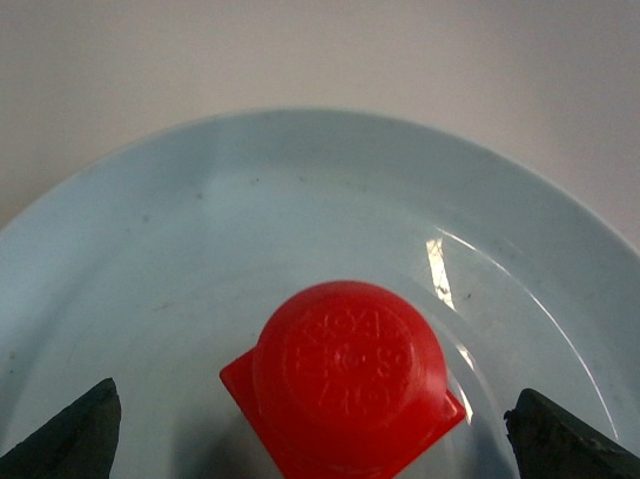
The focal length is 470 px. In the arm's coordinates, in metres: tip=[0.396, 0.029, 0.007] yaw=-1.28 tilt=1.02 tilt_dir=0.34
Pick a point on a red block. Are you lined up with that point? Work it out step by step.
Red block: at (347, 393)
Going straight down, the gripper lands at: (313, 397)
Offset right in the image ≈ 0.005 m
Offset up in the image ≈ -0.007 m
Image right, in the arm's axes = (cos(yaw), sin(yaw)) = (cos(-1.28), sin(-1.28)) = (0.287, -0.958)
Image up, in the arm's axes = (-sin(yaw), cos(yaw)) = (0.958, 0.287)
Move = offset right × image right + offset up × image up = 0.005 × (0.287, -0.958) + (-0.007) × (0.958, 0.287) = (-0.005, -0.007) m
Goal = tip + move = (0.396, 0.029) + (-0.005, -0.007) = (0.391, 0.022) m
Length of the move = √((-0.005)² + (-0.007)²) = 0.009 m
Lined up (within 0.02 m)? 0.009 < 0.02, so yes
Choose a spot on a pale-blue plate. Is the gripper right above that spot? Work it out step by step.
Pale-blue plate: at (122, 260)
Going straight down, the gripper lands at: (313, 397)
Offset right in the image ≈ -0.052 m
Offset up in the image ≈ 0.040 m
Image right, in the arm's axes = (cos(yaw), sin(yaw)) = (cos(-1.28), sin(-1.28)) = (0.287, -0.958)
Image up, in the arm's axes = (-sin(yaw), cos(yaw)) = (0.958, 0.287)
Move = offset right × image right + offset up × image up = -0.052 × (0.287, -0.958) + 0.040 × (0.958, 0.287) = (0.023, 0.061) m
Goal = tip + move = (0.396, 0.029) + (0.023, 0.061) = (0.419, 0.090) m
Length of the move = √(0.023² + 0.061²) = 0.065 m
Lined up (within 0.02 m)? 0.065 ≥ 0.02, so no
